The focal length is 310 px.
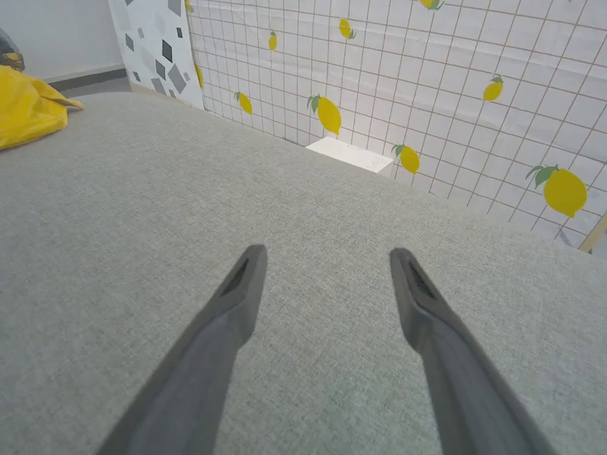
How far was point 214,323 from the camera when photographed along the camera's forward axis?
79 millimetres

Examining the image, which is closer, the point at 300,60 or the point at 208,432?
the point at 208,432

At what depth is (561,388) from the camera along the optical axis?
13.5 cm

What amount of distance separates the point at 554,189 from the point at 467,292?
60.6 centimetres

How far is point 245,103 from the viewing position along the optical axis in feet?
3.42

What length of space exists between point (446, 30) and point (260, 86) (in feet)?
1.83

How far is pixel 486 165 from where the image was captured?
665 millimetres

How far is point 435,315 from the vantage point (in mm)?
77

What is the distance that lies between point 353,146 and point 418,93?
221 mm

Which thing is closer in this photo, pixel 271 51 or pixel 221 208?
pixel 221 208

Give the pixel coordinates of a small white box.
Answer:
[348, 154]

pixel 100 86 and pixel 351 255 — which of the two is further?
pixel 100 86

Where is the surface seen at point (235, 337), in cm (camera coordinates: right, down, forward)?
(-1.8, 2.9, 8.2)

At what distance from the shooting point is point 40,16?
4.468 ft

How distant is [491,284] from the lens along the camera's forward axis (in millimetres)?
187

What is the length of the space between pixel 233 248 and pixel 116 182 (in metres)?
0.13

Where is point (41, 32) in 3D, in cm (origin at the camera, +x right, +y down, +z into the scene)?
(-119.3, -88.8, 139.2)

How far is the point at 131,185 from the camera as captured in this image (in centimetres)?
25.4
